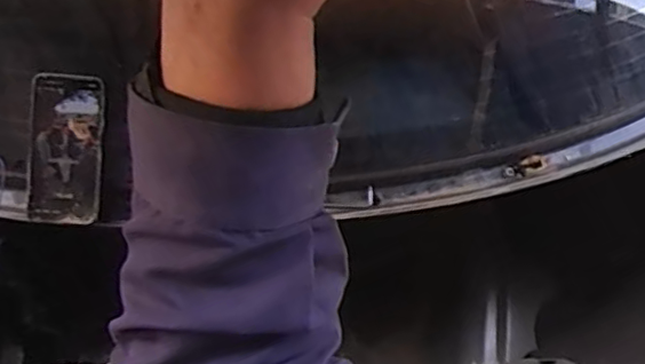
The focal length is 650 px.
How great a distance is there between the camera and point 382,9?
73.7 centimetres

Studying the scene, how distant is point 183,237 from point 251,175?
44mm

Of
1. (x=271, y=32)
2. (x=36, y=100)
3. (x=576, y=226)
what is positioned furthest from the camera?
(x=576, y=226)

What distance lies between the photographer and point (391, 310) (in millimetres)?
1558

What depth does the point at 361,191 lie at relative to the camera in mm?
788

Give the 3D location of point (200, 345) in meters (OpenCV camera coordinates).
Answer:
(-0.056, 0.075, 0.301)

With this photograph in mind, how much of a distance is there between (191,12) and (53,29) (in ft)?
1.793

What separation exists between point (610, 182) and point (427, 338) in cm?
51.3

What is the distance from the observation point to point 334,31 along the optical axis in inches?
28.31

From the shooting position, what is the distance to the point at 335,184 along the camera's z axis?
767 millimetres

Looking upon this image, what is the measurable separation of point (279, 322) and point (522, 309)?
118.2cm

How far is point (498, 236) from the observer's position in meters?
1.433

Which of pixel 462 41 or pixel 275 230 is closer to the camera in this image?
pixel 275 230

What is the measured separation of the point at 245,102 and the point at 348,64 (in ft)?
1.602

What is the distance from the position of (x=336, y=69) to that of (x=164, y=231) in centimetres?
47.1

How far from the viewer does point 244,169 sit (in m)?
0.263

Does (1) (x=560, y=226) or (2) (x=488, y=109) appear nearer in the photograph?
(2) (x=488, y=109)

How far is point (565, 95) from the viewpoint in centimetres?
79.9

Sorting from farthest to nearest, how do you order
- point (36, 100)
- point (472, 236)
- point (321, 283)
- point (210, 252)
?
1. point (472, 236)
2. point (36, 100)
3. point (321, 283)
4. point (210, 252)

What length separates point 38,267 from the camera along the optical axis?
97.2 cm

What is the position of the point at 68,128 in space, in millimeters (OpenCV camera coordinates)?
(-277, -58, 711)

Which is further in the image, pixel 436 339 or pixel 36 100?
pixel 436 339

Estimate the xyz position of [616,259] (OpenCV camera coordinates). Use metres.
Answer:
(0.571, 0.150, 1.264)
